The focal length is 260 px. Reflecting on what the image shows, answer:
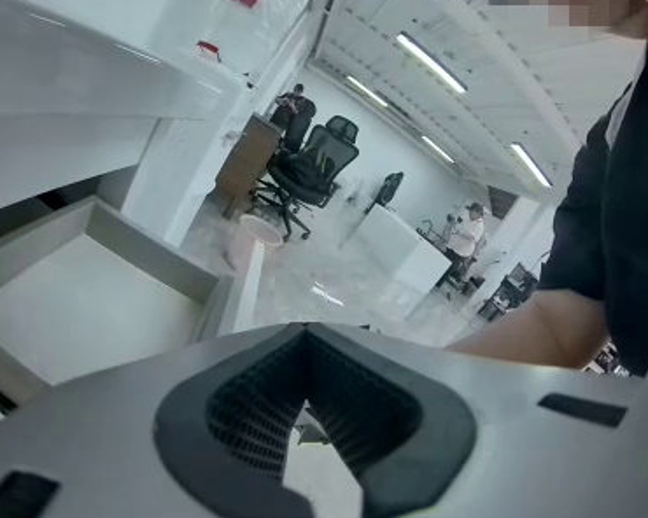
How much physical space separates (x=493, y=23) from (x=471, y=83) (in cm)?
141.9

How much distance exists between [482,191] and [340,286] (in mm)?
5226

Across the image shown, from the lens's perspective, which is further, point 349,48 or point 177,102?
point 349,48

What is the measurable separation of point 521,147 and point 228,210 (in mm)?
4307

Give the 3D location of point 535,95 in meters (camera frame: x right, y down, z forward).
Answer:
(2.538, -1.745, 2.279)

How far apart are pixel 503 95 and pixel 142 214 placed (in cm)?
431.6

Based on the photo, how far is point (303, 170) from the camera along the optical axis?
7.378 feet

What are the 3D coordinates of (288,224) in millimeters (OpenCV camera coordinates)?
(-330, -309, 2418)

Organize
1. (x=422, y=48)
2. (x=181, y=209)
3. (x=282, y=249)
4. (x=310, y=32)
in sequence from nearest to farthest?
(x=181, y=209) → (x=282, y=249) → (x=422, y=48) → (x=310, y=32)

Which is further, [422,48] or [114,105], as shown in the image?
[422,48]

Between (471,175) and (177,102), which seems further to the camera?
(471,175)

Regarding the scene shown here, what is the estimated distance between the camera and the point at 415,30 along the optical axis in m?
2.64

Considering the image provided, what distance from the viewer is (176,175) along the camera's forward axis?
75.1 cm

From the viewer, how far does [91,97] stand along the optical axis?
0.10 metres

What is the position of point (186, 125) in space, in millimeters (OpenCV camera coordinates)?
(-428, -401, 683)

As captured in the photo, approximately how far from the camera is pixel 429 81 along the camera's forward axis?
12.605ft

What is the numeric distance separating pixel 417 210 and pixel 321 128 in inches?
152.89

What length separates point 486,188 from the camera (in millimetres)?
5710

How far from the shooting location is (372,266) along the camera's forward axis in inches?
131.50

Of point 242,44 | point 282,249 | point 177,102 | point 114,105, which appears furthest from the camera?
point 282,249

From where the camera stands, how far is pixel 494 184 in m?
5.33

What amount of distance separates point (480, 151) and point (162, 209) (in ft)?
21.05

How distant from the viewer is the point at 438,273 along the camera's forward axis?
3.92 metres
